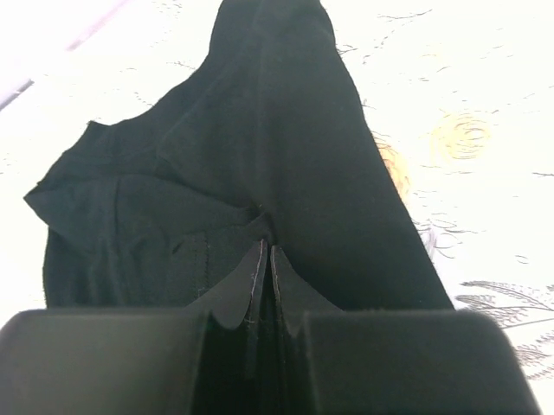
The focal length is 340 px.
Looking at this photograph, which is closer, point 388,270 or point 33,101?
point 388,270

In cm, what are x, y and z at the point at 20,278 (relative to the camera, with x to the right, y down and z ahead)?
(-19.2, 5.2, 25.8)

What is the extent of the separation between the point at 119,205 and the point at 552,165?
20.5 cm

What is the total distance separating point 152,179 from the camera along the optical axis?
194mm

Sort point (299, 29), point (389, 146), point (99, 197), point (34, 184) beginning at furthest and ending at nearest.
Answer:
1. point (34, 184)
2. point (99, 197)
3. point (299, 29)
4. point (389, 146)

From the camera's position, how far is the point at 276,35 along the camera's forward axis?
0.172m

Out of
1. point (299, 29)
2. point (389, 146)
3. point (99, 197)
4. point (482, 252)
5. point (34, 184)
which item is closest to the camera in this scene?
point (482, 252)

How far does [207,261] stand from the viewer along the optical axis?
171 mm

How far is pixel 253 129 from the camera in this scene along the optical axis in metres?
0.173

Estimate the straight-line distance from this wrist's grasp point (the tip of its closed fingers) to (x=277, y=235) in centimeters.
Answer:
1.1

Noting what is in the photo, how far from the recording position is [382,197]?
14.0 cm

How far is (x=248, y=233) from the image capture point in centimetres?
16.5

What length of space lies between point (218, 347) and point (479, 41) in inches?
5.98

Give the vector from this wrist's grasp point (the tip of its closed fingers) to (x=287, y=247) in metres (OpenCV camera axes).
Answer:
(0.009, -0.001, 0.004)

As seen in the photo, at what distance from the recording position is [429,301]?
12.7cm

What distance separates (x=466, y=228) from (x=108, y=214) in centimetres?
18.5

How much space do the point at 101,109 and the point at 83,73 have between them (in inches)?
1.70

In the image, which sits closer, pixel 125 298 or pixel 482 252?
pixel 482 252

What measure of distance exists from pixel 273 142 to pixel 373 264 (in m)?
0.073

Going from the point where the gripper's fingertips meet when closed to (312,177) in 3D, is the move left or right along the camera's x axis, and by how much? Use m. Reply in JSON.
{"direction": "right", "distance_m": 0.020}

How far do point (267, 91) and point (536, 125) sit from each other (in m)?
0.112

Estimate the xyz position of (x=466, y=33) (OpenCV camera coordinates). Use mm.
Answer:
(79, -72, 135)

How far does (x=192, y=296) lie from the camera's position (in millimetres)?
171

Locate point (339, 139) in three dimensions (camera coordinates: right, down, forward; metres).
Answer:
(0.031, -0.032, 0.152)

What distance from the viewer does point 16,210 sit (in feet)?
0.898

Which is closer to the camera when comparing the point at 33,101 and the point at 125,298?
the point at 125,298

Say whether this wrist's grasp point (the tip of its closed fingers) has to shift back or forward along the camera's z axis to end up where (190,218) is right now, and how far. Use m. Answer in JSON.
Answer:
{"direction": "forward", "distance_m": 0.031}
